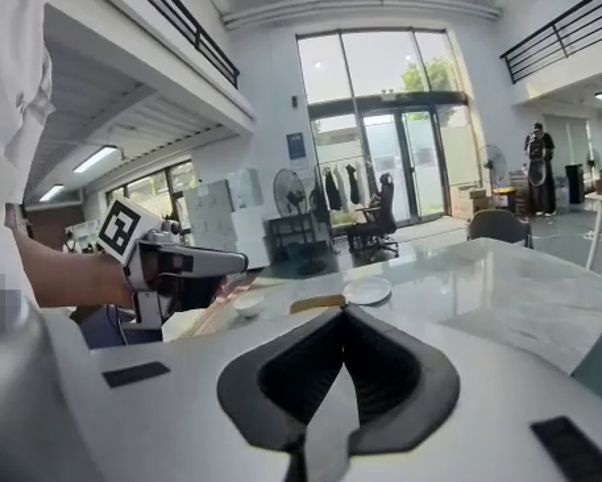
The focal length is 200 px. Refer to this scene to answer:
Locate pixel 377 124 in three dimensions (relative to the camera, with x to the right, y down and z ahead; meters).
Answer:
(1.476, -2.332, 3.345)

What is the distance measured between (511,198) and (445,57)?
365.3 cm

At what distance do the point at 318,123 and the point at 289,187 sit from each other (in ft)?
5.990

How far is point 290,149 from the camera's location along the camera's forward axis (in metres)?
3.503

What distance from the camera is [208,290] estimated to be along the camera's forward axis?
0.825 ft

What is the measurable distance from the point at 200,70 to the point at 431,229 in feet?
14.027

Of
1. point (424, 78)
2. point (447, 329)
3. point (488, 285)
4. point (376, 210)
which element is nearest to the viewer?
point (447, 329)

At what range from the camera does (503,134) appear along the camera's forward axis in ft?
8.294

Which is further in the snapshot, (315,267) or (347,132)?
(347,132)

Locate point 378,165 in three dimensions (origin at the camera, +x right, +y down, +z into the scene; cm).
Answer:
(151.8, -149.4, 353.9)

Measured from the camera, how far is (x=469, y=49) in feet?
7.119

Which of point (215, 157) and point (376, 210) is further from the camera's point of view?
point (215, 157)

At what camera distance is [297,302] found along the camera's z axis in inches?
24.06

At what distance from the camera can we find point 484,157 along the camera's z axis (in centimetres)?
285.4

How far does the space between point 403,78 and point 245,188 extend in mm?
4019

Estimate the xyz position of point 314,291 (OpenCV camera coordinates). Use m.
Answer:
(0.045, 0.185, 0.728)

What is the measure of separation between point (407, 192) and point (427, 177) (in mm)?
584

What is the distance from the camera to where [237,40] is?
3040 millimetres

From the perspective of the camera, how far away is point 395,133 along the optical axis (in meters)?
3.332

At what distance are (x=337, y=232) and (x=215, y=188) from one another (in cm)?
245.6

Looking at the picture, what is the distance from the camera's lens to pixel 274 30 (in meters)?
2.924

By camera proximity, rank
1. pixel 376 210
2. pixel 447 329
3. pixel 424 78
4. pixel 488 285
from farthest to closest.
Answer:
1. pixel 424 78
2. pixel 376 210
3. pixel 488 285
4. pixel 447 329

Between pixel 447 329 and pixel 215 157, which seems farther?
pixel 215 157
